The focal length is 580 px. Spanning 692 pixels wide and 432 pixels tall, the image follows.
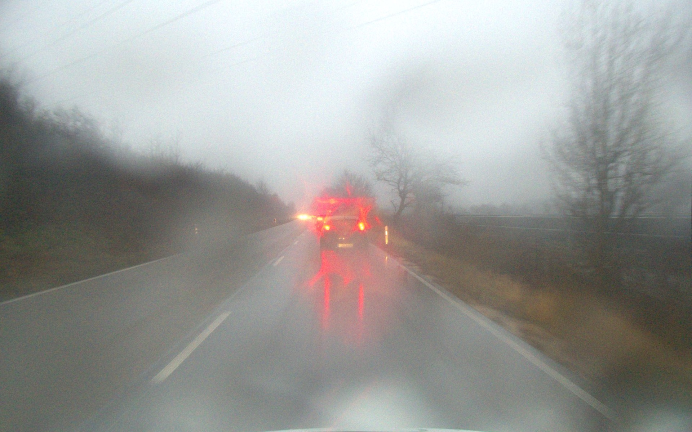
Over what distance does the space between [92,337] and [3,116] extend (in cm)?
1478

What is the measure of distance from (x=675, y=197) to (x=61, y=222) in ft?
67.5

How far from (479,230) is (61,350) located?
60.5 ft

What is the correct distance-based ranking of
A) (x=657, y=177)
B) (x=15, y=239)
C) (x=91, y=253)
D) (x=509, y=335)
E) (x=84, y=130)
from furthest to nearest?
(x=84, y=130), (x=91, y=253), (x=15, y=239), (x=657, y=177), (x=509, y=335)

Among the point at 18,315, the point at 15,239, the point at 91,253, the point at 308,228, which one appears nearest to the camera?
the point at 18,315

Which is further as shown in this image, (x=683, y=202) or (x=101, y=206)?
(x=101, y=206)

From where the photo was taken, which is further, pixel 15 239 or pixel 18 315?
pixel 15 239

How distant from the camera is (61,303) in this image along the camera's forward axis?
9.92 metres

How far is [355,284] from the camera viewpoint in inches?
731

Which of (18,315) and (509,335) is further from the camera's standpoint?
(18,315)

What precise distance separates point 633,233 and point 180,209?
32.6 meters

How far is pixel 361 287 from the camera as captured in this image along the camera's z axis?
18.7m

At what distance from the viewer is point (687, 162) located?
45.1ft

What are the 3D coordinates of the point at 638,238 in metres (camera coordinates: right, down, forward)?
(7.02, 0.61, 14.25)

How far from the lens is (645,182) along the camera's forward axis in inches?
579

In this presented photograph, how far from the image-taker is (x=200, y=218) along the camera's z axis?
28520mm

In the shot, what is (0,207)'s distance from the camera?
18.4 meters

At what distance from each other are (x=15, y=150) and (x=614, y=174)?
746 inches

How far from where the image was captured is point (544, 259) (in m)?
20.1

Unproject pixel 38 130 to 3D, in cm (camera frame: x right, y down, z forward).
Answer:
(-1187, -298, 2202)

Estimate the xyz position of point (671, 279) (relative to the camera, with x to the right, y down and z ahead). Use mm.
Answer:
(6191, 1237, 11246)

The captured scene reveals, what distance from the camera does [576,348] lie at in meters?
6.80

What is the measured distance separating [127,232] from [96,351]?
22021 millimetres
